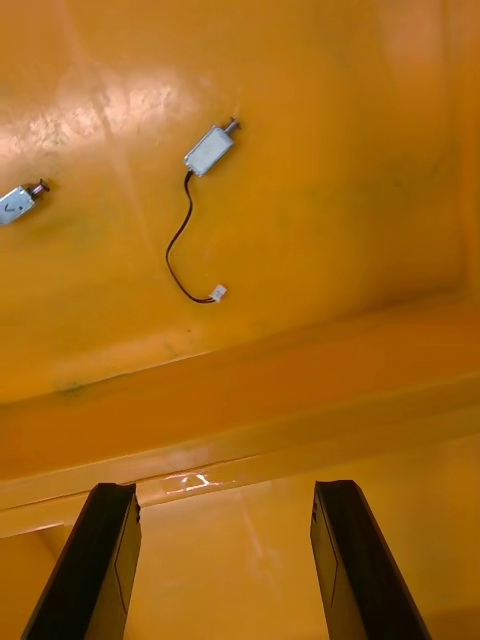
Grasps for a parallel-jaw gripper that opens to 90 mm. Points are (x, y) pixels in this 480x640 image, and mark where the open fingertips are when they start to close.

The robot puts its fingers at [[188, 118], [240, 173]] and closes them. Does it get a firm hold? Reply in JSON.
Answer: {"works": true}

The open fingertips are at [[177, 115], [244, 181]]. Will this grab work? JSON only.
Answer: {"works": true}

